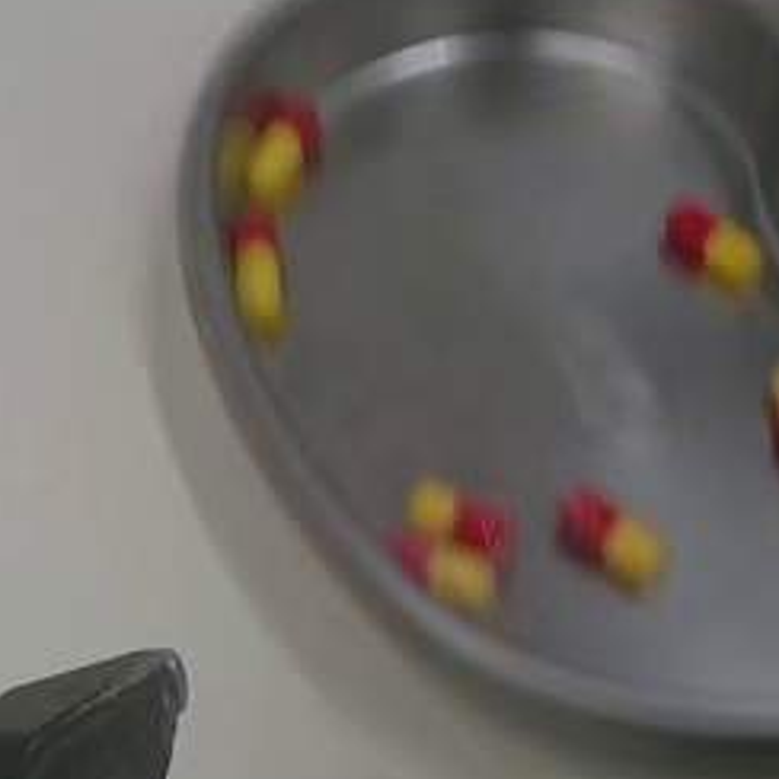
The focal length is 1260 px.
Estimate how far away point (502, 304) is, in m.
0.201
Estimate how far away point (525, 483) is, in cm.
18.1
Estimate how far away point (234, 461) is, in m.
0.177
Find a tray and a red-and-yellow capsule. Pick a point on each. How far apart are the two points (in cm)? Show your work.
Tray: pixel (521, 90), depth ≈ 22.6 cm
Red-and-yellow capsule: pixel (707, 244), depth ≈ 20.6 cm
Difference across the image ≈ 4.4 cm
Depth difference = 22.6 − 20.6 = 2.0 cm
Distance = √(difference across the image² + depth difference²) = √(4.4² + 2.0²) = 4.8 cm
